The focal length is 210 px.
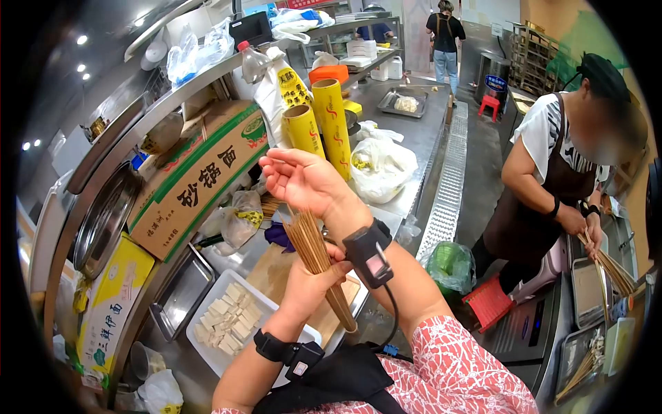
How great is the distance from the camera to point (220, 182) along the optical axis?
0.475 meters

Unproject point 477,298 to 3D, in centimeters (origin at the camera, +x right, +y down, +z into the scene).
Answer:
(77.9, 48.6, 94.5)

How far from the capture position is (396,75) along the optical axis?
5.138 feet

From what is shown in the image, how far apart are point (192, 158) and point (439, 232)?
1.703m

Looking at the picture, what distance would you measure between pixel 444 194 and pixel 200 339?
2.077 meters

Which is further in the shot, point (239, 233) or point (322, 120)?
point (239, 233)

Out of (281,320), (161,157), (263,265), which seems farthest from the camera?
(263,265)

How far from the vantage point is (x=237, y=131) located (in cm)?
46.0

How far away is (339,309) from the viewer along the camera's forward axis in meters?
0.338

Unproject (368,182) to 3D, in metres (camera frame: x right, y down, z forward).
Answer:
(0.098, -0.098, 0.706)

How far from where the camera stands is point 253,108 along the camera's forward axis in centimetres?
48.0

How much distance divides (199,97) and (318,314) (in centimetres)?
82.3

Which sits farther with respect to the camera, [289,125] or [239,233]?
[239,233]

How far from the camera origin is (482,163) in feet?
6.265

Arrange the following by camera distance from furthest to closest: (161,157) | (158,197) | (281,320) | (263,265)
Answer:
(263,265)
(161,157)
(158,197)
(281,320)

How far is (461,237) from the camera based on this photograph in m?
1.642

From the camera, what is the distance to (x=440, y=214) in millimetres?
1709

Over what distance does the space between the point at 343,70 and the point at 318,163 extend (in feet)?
2.588

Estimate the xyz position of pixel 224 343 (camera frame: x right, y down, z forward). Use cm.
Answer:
(-34.2, 39.0, 47.3)

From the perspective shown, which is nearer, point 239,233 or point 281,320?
point 281,320

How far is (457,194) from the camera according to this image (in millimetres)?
1868

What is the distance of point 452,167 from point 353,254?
229.5 centimetres

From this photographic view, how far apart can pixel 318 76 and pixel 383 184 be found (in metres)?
0.616
